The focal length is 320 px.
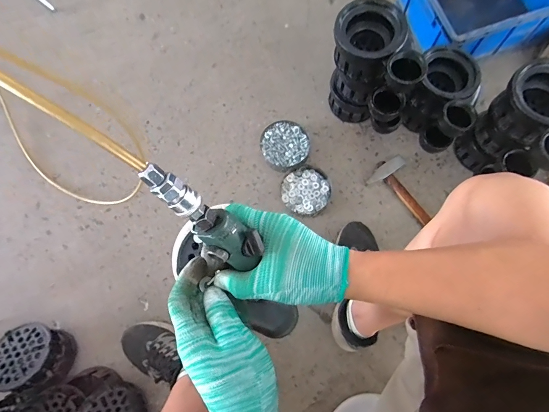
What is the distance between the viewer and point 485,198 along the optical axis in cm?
33.8

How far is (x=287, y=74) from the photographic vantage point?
3.023ft

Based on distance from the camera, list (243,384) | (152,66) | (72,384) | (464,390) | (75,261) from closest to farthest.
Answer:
(243,384)
(464,390)
(72,384)
(75,261)
(152,66)

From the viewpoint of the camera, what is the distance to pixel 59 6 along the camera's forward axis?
1012 mm

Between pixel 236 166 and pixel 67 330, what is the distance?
1.842ft

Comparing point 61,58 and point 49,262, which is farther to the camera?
point 61,58

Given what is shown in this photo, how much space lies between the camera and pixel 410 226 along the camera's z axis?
0.786 meters

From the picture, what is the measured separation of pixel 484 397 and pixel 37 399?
82.2cm

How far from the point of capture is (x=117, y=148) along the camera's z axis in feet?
0.741

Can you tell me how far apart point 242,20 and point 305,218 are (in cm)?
63.5

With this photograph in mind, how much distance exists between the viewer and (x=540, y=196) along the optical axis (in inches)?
12.95

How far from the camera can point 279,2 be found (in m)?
0.973

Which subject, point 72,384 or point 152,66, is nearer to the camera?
point 72,384

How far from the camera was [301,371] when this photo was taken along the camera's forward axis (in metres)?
0.728

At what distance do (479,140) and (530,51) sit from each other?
1.407 feet

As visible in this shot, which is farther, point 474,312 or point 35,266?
point 35,266

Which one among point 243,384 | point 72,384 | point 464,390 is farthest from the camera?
point 72,384

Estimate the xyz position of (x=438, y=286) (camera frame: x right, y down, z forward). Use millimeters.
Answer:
(148, 73, 276)

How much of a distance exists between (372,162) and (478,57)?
0.457 m

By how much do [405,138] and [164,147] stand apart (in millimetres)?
666

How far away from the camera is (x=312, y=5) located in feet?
3.179

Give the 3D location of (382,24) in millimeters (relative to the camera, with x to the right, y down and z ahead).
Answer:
(227, -377, 647)

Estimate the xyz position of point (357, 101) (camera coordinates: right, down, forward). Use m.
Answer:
(0.207, -0.258, 0.775)
